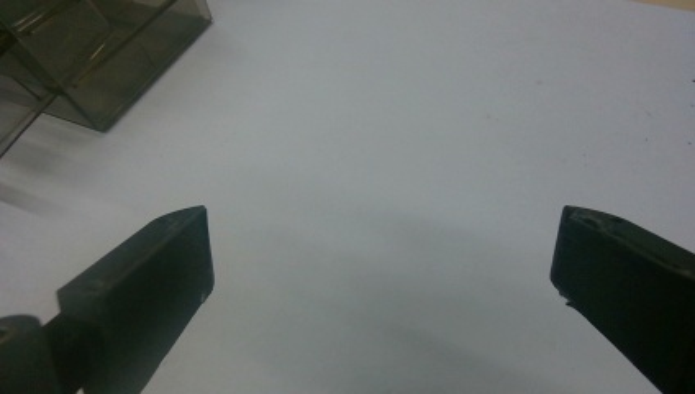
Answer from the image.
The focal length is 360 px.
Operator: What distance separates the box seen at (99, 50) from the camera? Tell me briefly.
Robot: Close to 0.214 m.
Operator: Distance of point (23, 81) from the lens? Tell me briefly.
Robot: Roughly 0.190 m from the viewpoint.
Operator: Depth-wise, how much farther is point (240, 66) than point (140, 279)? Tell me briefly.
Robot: About 0.201 m.
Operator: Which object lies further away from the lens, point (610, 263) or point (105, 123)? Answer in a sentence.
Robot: Point (105, 123) is the more distant one.
